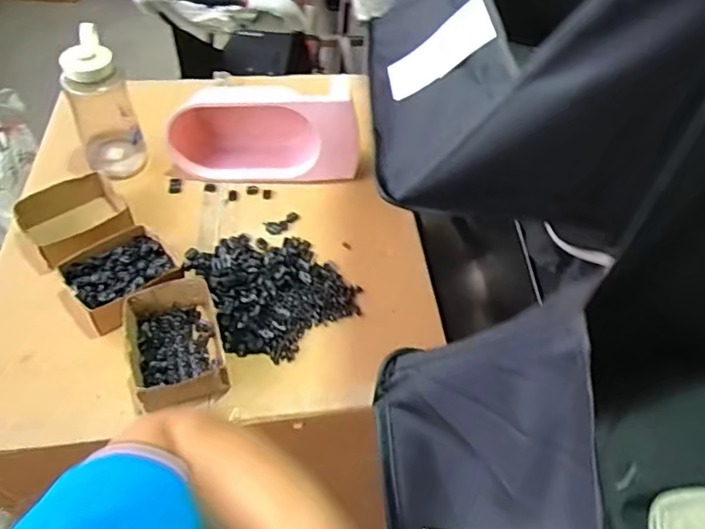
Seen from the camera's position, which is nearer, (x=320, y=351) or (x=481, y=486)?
(x=481, y=486)

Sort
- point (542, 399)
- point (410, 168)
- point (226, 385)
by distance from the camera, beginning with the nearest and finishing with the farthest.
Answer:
point (542, 399) < point (410, 168) < point (226, 385)

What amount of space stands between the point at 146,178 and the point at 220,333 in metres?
0.327

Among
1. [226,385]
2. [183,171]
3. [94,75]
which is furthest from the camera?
[183,171]

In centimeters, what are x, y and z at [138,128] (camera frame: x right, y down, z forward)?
(-33.5, -21.4, 88.4)

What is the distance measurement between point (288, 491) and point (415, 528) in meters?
0.082

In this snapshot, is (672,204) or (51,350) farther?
(51,350)

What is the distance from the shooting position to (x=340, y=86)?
2.784 feet

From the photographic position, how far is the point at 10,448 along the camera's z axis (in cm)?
67.6

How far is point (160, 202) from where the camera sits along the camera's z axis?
891mm

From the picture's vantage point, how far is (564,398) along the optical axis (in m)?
0.316

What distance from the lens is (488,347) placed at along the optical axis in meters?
0.353

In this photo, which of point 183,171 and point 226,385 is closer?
point 226,385

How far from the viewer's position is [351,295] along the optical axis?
2.572 feet

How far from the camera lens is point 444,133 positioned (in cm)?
50.2

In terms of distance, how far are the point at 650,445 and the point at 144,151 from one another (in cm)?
80.2

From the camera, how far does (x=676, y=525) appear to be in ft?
1.218

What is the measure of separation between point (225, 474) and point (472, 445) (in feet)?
0.497

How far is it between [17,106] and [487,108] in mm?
1458

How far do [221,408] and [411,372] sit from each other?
35.7 cm

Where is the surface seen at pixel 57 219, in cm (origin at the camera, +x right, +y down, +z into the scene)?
(-43.0, -6.6, 83.4)

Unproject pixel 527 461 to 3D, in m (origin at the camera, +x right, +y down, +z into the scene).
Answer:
(0.102, 0.114, 0.333)

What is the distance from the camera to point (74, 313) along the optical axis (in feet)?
2.493
